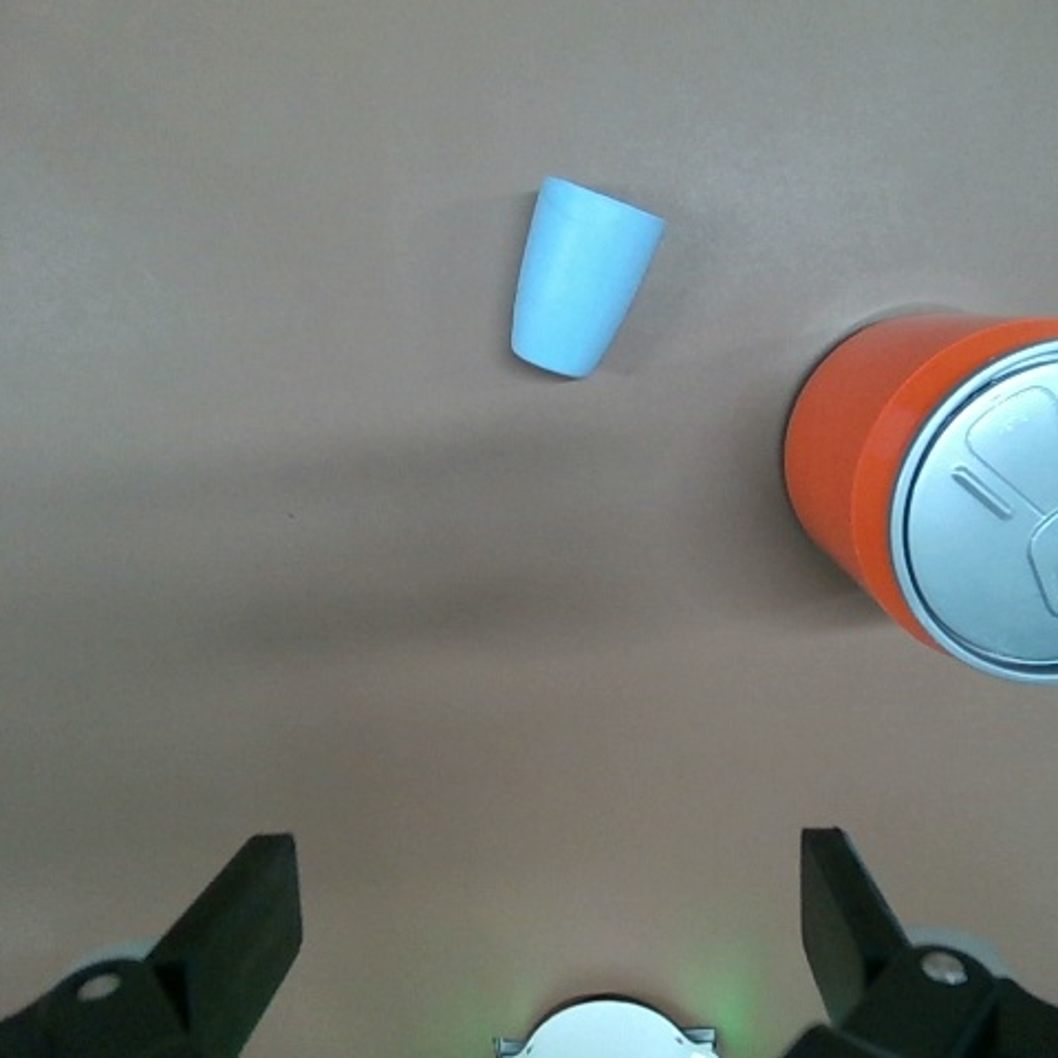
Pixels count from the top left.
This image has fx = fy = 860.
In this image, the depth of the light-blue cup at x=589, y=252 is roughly 19.6 in.
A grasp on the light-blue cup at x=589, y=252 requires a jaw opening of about 2.7 in.
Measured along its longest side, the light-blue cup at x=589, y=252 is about 4.3 in.
